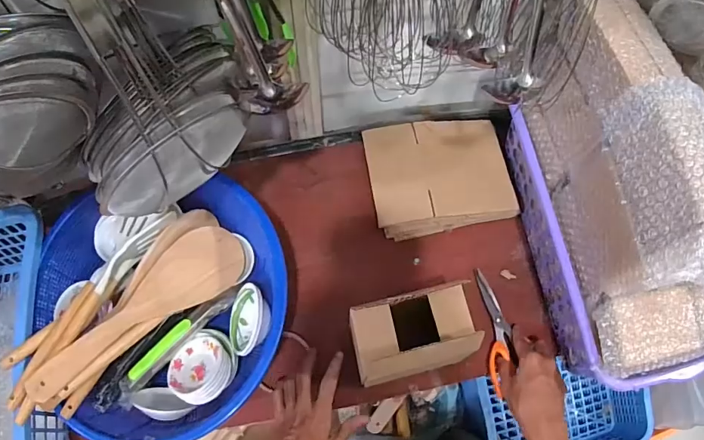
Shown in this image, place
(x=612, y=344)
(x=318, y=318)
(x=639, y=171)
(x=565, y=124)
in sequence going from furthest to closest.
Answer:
(x=318, y=318), (x=565, y=124), (x=612, y=344), (x=639, y=171)

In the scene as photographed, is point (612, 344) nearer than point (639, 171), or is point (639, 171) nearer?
point (639, 171)

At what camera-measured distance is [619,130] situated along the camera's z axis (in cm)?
39.2

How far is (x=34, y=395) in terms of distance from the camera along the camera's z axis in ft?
1.277

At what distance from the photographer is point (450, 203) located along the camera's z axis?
64.9 cm

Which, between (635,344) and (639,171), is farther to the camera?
(635,344)

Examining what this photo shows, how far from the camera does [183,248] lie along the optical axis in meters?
0.558

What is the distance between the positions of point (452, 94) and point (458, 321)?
16.09 inches

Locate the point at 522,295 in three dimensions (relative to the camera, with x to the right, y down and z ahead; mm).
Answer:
(245, 104, 630)

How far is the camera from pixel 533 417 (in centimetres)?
46.6

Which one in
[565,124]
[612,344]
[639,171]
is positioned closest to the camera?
[639,171]

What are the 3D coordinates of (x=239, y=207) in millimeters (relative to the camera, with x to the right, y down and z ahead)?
(-130, -17, 534)

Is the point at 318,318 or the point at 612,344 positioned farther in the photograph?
the point at 318,318

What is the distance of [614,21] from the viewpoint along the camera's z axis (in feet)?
1.319

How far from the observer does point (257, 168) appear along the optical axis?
27.11 inches

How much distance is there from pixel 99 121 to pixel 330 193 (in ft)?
1.151

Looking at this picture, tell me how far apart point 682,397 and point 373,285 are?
85.3 cm

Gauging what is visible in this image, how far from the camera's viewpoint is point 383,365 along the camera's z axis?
465 millimetres

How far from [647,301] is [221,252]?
1.726 ft

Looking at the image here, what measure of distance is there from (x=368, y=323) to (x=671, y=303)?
14.52 inches

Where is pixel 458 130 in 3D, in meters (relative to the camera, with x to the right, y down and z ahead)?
(0.162, -0.140, 0.694)

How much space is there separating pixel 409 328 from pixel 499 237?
25.3 cm

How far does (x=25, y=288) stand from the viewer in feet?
1.537
